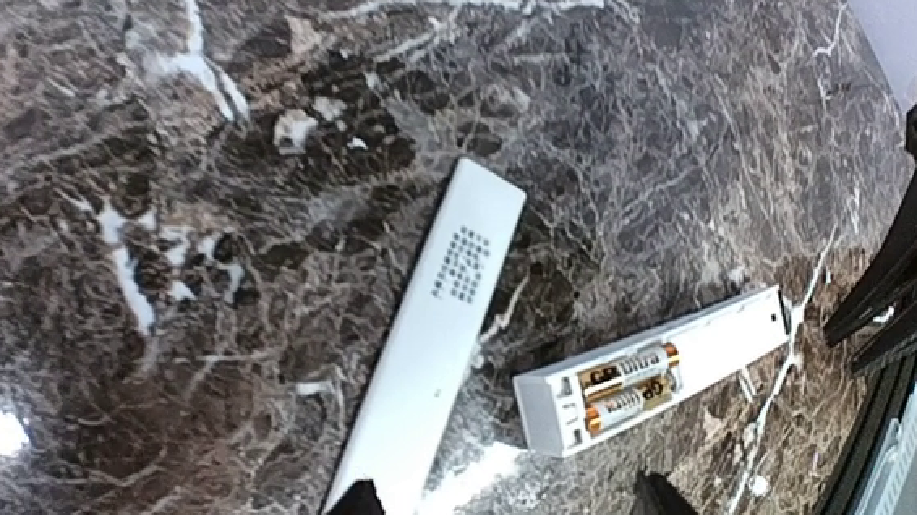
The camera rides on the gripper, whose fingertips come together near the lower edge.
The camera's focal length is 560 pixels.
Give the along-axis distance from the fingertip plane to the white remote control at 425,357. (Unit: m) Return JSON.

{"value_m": 0.076}

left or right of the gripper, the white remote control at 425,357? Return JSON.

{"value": "left"}

